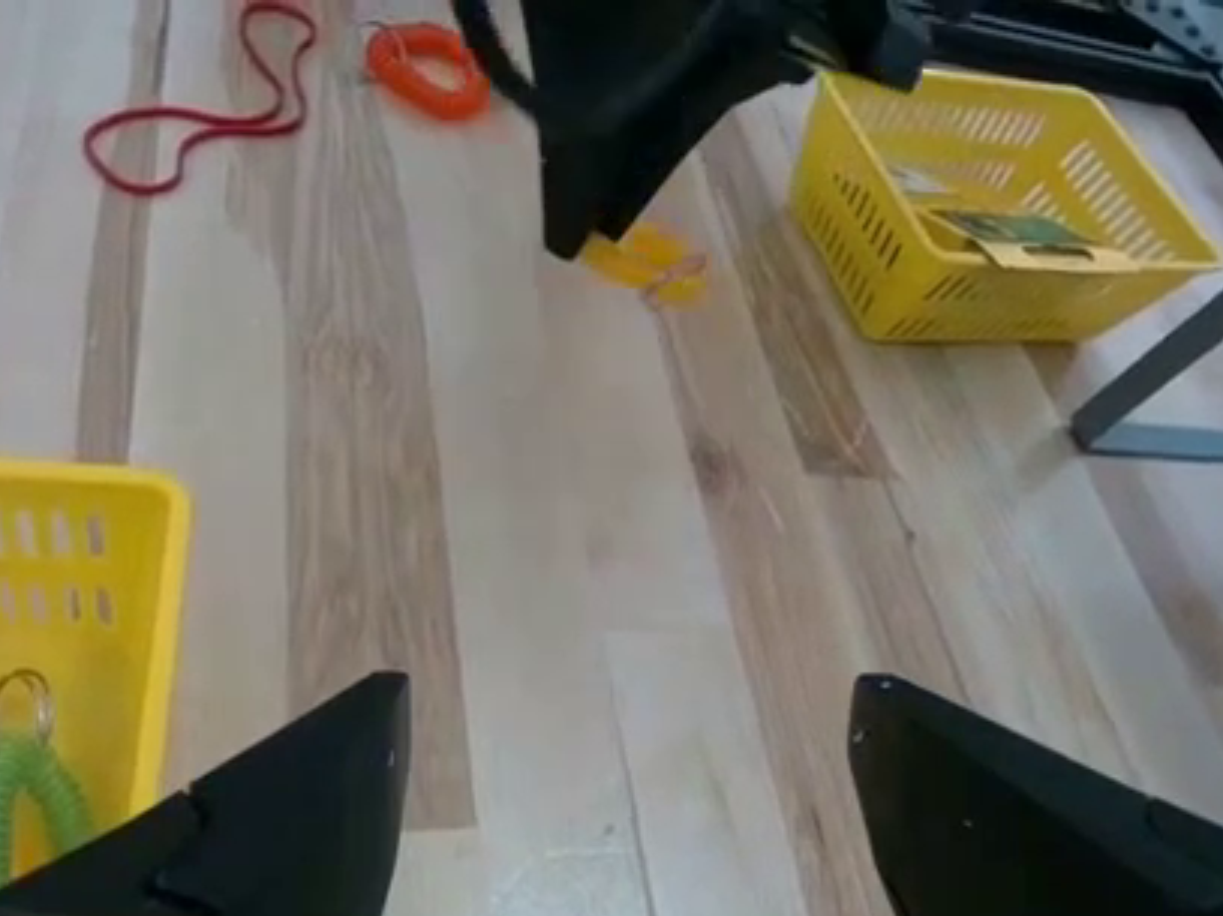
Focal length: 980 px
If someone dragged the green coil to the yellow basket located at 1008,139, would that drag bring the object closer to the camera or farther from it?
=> farther
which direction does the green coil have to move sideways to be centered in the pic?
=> right
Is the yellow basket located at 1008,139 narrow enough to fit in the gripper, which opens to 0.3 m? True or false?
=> true
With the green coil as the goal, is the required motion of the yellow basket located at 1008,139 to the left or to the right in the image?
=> left
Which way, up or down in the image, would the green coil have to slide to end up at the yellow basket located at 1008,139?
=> up
